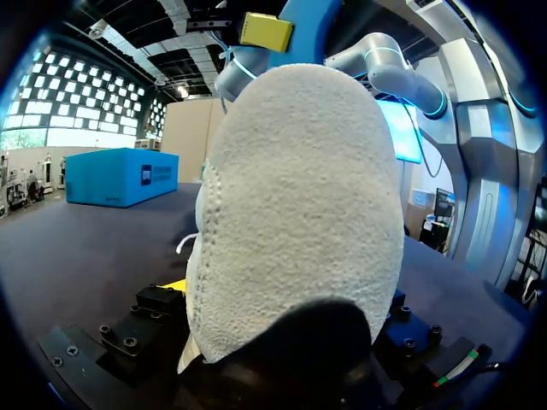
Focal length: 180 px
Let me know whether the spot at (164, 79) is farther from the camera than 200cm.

Yes

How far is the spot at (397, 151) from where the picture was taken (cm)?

About 145.9cm

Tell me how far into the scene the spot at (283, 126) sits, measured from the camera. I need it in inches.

About 1.8in

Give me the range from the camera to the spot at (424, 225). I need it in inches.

About 70.5in

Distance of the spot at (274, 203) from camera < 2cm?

No

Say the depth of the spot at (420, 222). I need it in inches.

About 79.8in

